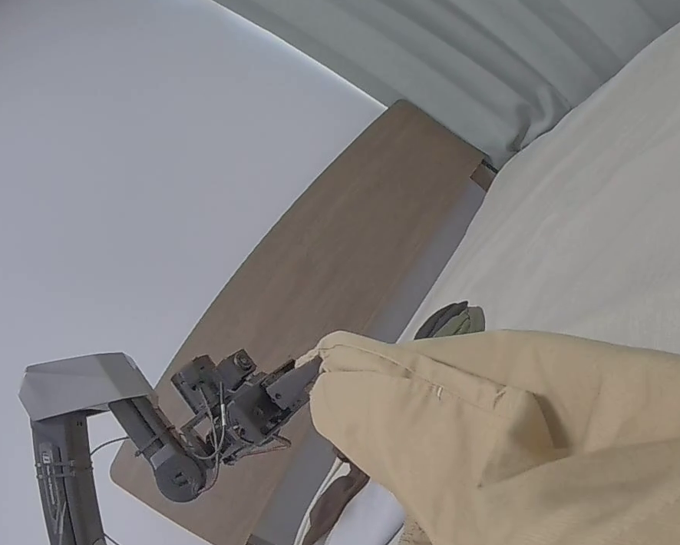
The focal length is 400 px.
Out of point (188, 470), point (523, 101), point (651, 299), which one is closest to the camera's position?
point (651, 299)

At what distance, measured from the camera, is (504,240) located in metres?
0.757

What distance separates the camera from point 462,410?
0.218 metres

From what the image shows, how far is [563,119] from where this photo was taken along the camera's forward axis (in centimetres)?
109.3

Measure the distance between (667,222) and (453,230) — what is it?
1.062m

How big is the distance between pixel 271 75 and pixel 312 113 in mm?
233

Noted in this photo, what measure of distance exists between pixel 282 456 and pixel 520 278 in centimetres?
74.6

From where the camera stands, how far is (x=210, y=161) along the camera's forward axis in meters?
1.351

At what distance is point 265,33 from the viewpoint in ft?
5.274

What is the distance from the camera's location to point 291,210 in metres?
1.256

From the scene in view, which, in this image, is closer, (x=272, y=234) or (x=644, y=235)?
(x=644, y=235)

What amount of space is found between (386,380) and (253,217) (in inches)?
42.70

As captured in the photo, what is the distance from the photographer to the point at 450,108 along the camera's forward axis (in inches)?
53.34

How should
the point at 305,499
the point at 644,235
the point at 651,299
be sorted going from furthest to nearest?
the point at 305,499, the point at 644,235, the point at 651,299

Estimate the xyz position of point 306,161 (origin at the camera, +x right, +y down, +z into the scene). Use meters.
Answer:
(-0.122, -0.372, 1.414)

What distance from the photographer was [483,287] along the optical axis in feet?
2.276

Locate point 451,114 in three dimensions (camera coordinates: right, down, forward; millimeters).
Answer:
(359, -567, 1367)

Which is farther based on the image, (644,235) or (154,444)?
(154,444)

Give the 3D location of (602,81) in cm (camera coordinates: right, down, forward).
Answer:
(71.8, -61.8, 98.8)

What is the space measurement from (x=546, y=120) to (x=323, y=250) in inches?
32.75

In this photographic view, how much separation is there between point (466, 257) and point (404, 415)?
0.787 meters

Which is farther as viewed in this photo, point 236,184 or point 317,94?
point 317,94

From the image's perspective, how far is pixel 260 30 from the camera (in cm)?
160.8
